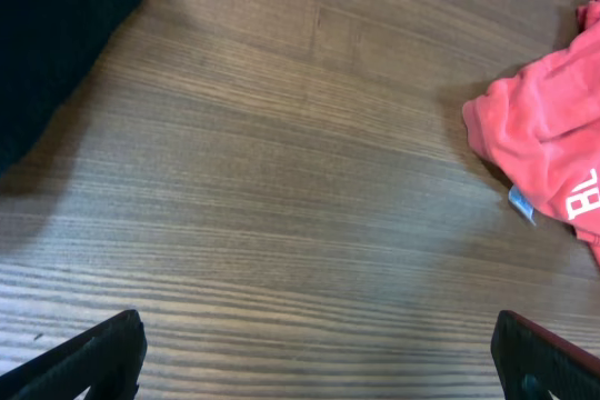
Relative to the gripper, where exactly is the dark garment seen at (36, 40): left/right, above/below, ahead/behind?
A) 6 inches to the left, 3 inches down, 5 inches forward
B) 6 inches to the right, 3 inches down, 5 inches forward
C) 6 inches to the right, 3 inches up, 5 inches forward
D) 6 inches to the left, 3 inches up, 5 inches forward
D
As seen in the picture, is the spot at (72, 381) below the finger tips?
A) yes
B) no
A
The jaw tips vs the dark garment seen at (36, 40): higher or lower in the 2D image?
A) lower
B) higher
A
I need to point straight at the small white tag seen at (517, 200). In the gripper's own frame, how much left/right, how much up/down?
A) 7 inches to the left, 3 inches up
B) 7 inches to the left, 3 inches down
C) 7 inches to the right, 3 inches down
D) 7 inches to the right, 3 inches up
C
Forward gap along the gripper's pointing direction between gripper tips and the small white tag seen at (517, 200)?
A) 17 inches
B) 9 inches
B
